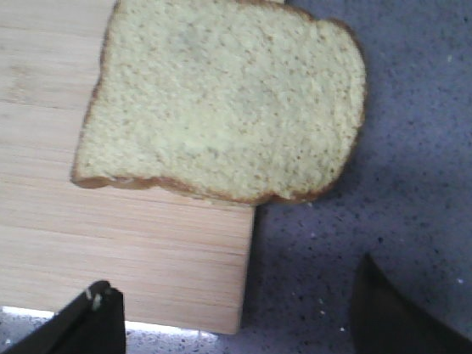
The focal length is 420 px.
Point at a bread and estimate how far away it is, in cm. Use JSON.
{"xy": [226, 99], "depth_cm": 22.0}
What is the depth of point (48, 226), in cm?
22.8
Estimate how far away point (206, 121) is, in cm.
21.9
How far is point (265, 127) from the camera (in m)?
0.216
